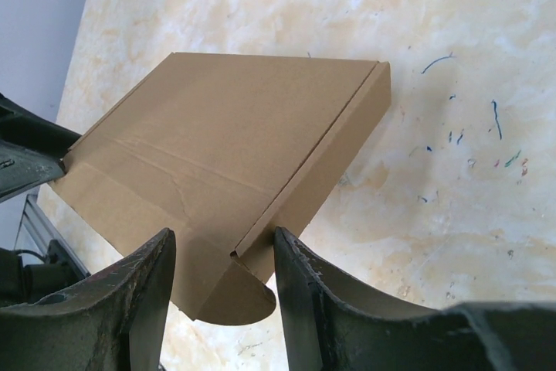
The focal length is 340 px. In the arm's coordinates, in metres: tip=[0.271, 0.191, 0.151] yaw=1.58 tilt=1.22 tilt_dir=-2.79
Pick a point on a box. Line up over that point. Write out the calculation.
Box: at (213, 158)
Spot straight below the gripper: (233, 234)
Gap right in the image ≈ -0.028 m
Gap up in the image ≈ 0.045 m
Image right, in the arm's axes = (cos(yaw), sin(yaw)) = (cos(1.58), sin(1.58)) = (-0.009, 1.000)
Image up, in the arm's axes = (-sin(yaw), cos(yaw)) = (-1.000, -0.009)
Move = gap right × image right + gap up × image up = -0.028 × (-0.009, 1.000) + 0.045 × (-1.000, -0.009) = (-0.045, -0.028) m
New position = tip + move = (0.271, 0.191) + (-0.045, -0.028) = (0.226, 0.163) m
Distance to move = √((-0.045)² + (-0.028)²) = 0.053 m
Lined up already (within 0.02 m)? 0.053 ≥ 0.02, so no
